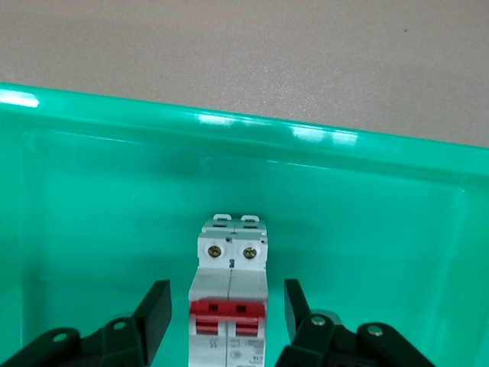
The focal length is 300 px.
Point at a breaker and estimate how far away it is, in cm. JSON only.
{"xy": [228, 294], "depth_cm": 12.8}
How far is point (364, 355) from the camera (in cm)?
10.0
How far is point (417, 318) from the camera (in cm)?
20.1
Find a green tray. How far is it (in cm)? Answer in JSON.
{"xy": [376, 218], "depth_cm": 18.7}
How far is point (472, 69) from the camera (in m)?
0.170
